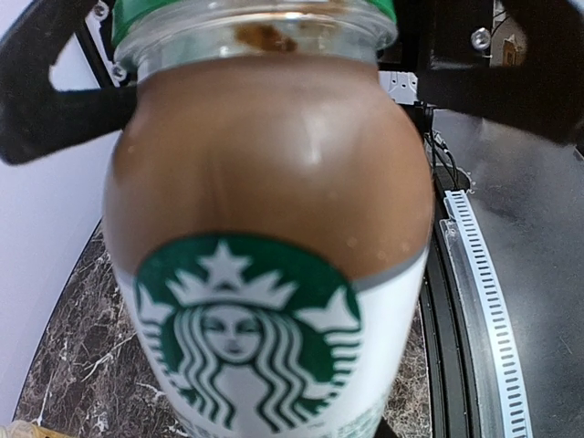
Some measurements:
> Which one's nearer, the spot at (x=506, y=251) or the spot at (x=466, y=161)?
the spot at (x=506, y=251)
> Depth of the spot at (x=344, y=394) from the viewer?
5.9 cm
> Estimate the camera's range to the spot at (x=109, y=297).
52.6 cm
> Need to know the nearer one: the spot at (x=483, y=372) or the spot at (x=505, y=140).
the spot at (x=483, y=372)
> Would you say the spot at (x=441, y=188) lies more than 80 cm from where the camera is?
nope
> how far the spot at (x=505, y=140) from the spot at (x=441, y=188)
26.0 cm
> Checking: how far is the spot at (x=344, y=394) from the spot at (x=506, y=251)?
48.6 cm
